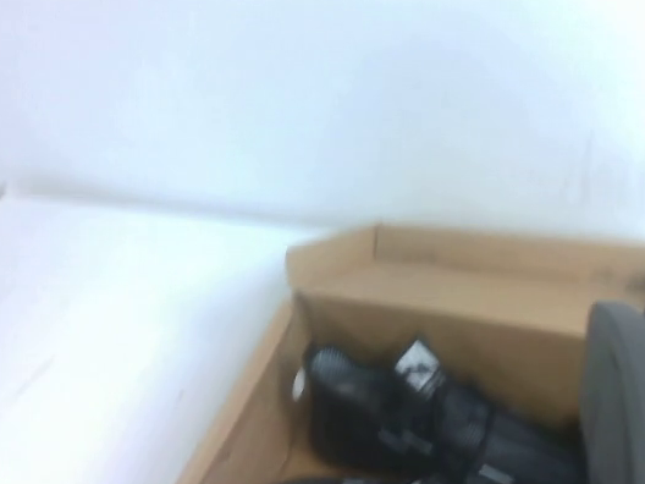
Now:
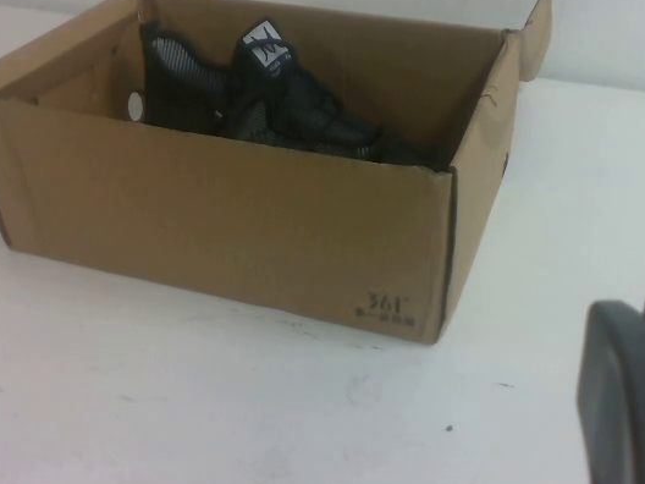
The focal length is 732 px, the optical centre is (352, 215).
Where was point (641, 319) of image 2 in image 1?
on the gripper
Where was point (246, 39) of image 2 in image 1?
[401, 363]
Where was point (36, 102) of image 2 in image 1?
[229, 456]
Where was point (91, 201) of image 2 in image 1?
out of view
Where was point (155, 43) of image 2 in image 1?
[317, 360]
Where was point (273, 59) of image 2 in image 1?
[428, 379]
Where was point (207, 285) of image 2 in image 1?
out of view
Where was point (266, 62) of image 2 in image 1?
[420, 385]
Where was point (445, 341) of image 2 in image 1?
out of view
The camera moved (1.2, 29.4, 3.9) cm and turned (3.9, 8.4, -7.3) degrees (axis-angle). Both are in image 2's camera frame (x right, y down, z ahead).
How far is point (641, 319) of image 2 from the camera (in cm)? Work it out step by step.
In image 1: it moves with the camera, so can't triangulate
Depth ≈ 10.8 cm
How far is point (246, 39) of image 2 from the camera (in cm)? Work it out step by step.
In image 1: (401, 363)
Lens distortion: small
Without the rotation = (401, 363) rotated by (-3.9, -8.4, 7.3) degrees = (271, 414)
Disparity in y = 414 - 39 = 375 px
Pixels from centre = 414 - 215 = 199 px
Depth = (focal length · move down - pixels from centre · move ahead) / disparity = (732 · 29.4 - 199 · 3.9) / 375 = (21520.8 - 776.1) / 375 = 20744.7 / 375 = 55.3 cm
